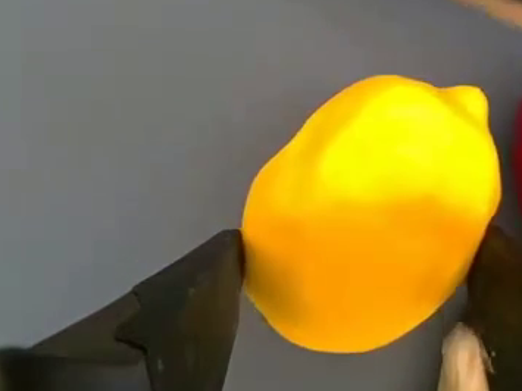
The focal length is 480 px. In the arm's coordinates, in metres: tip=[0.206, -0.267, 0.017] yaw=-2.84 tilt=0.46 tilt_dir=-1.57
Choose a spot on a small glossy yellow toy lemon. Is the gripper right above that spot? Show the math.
Small glossy yellow toy lemon: pixel (369, 210)
Spot straight below the gripper: (347, 254)
Gap right in the picture ≈ 0.000 m
Gap up in the picture ≈ 0.010 m
Picture right, in the arm's axes = (cos(yaw), sin(yaw)) = (cos(-2.84), sin(-2.84)) = (-0.955, -0.297)
Picture up, in the arm's axes = (-sin(yaw), cos(yaw)) = (0.297, -0.955)
Move = gap right * picture right + gap up * picture up = 0.000 * (-0.955, -0.297) + 0.010 * (0.297, -0.955) = (0.003, -0.010) m
Target = tip + move = (0.206, -0.267) + (0.003, -0.010) = (0.209, -0.277) m
Length of the move = sqrt(0.003^2 + (-0.010)^2) = 0.010 m
Lined up (within 0.02 m)? 0.010 < 0.02, so yes
